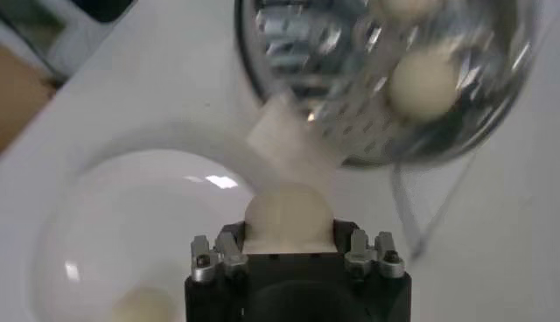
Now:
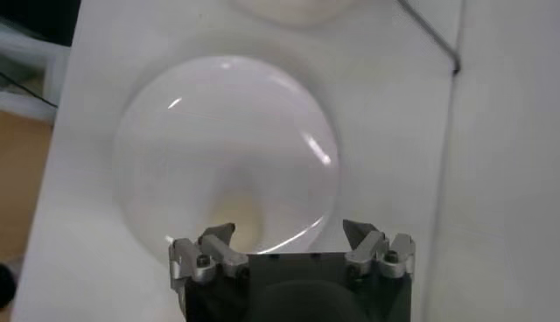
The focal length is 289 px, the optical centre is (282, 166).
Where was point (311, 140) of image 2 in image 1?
hidden
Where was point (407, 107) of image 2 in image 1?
hidden
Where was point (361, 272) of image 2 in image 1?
on the gripper
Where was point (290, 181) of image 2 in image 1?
hidden
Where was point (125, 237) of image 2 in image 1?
[40, 296]
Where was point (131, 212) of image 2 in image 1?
[58, 274]
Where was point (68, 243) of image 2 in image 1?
out of view
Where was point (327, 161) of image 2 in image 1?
hidden
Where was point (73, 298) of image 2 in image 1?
out of view
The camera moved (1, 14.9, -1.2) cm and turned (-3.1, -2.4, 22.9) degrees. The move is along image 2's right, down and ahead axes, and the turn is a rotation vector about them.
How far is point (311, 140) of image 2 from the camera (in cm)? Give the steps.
Same point in image 1: hidden, so can't triangulate
Depth by eye ≈ 43.8 cm
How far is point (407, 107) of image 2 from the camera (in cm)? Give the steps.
Same point in image 1: hidden, so can't triangulate
Depth by eye ≈ 48.2 cm
